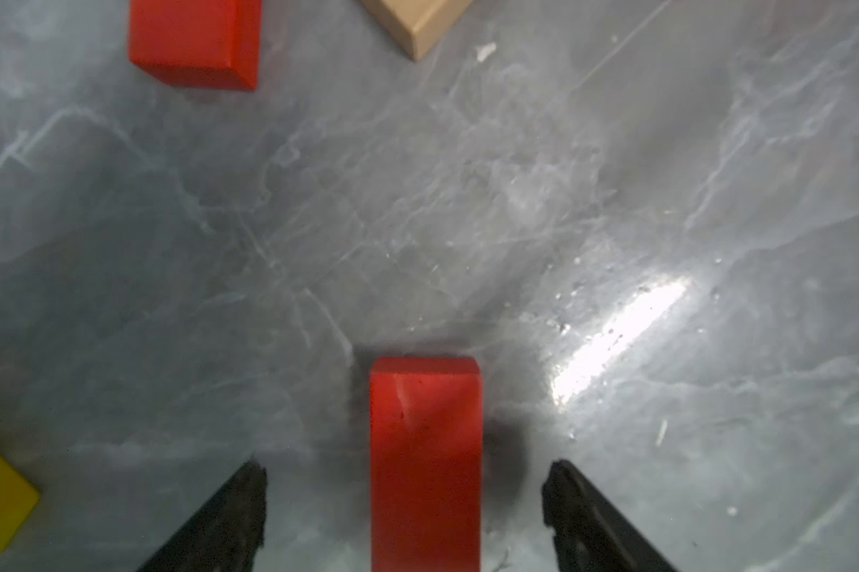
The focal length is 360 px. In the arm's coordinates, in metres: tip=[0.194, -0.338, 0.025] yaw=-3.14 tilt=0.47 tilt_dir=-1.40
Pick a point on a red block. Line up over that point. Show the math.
Red block: at (425, 469)
Going straight down, the gripper lands at: (414, 478)
Gap right in the picture ≈ 0.003 m
Gap up in the picture ≈ 0.004 m
Picture right, in the arm's axes = (cos(yaw), sin(yaw)) = (cos(-3.14), sin(-3.14)) = (-1.000, -0.002)
Picture up, in the arm's axes = (-sin(yaw), cos(yaw)) = (0.002, -1.000)
Move = gap right · picture right + gap up · picture up = 0.003 · (-1.000, -0.002) + 0.004 · (0.002, -1.000) = (-0.003, -0.004) m
New position = tip + move = (0.194, -0.338) + (-0.003, -0.004) = (0.191, -0.342) m
Distance to move = √((-0.003)² + (-0.004)²) = 0.005 m
Lined up before the move (within 0.02 m)? 0.005 < 0.02, so yes
